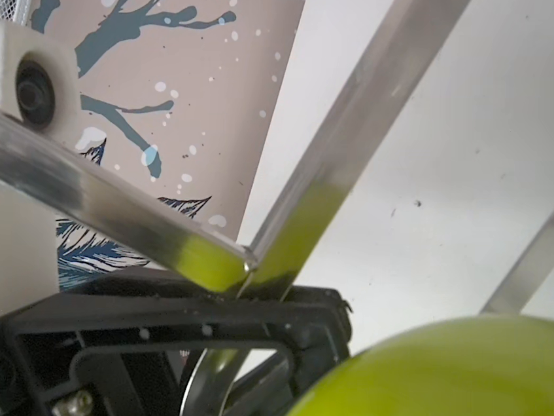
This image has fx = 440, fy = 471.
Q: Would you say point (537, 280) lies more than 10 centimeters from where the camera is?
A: yes
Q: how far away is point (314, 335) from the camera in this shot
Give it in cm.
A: 10.7 centimeters
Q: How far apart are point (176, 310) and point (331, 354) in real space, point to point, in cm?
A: 4.0 centimeters
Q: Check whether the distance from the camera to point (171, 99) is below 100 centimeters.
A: yes
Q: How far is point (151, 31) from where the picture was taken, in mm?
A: 614 millimeters
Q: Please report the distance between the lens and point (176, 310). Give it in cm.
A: 10.4 centimeters
